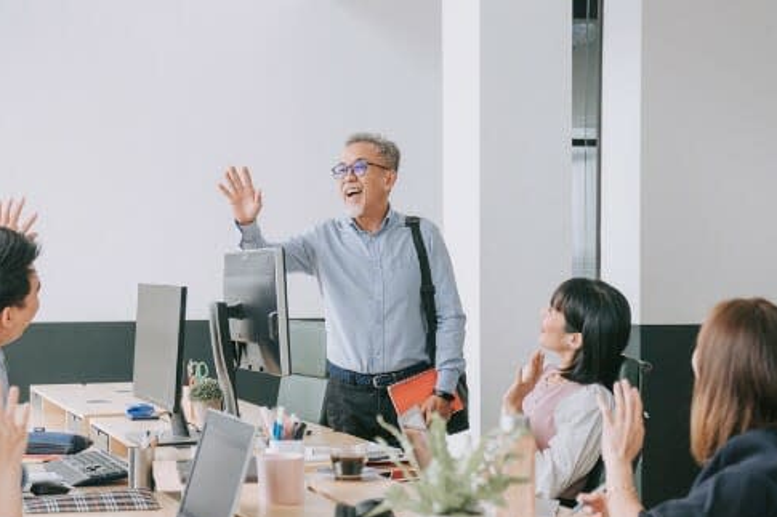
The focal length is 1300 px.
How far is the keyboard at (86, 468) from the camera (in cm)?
372.7
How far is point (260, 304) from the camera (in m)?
3.980
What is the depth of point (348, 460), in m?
3.332
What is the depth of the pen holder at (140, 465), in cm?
351.2
